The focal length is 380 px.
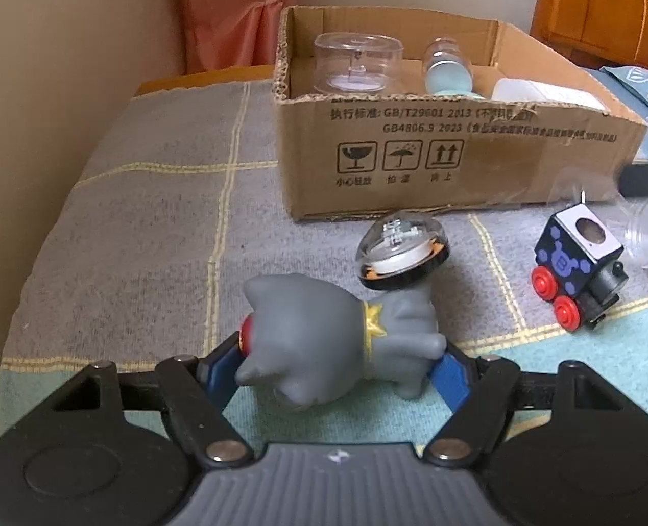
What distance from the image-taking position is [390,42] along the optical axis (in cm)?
28.4

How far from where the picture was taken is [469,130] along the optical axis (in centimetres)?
17.8

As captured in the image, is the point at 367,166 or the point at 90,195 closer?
the point at 367,166

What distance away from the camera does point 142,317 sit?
0.175 metres

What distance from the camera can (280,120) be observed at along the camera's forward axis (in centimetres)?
16.6

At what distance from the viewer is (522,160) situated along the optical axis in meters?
0.196

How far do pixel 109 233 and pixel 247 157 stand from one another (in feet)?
0.361

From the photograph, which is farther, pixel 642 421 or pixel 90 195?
pixel 90 195

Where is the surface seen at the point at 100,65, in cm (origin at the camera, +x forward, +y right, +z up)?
(36.6, -28.0, 24.0)

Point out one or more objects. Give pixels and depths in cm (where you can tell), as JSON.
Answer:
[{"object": "clear round case", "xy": [357, 61]}, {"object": "blue-black toy train", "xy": [577, 263], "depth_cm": 14.9}, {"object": "box", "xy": [445, 151], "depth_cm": 18.8}]

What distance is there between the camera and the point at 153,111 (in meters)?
0.312

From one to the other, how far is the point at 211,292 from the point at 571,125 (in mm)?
221

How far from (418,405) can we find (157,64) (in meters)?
0.652

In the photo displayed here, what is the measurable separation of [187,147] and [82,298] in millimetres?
143

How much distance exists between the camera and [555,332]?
0.169m

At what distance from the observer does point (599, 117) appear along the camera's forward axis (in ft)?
0.566

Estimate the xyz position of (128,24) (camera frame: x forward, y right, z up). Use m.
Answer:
(0.417, -0.286, 0.339)
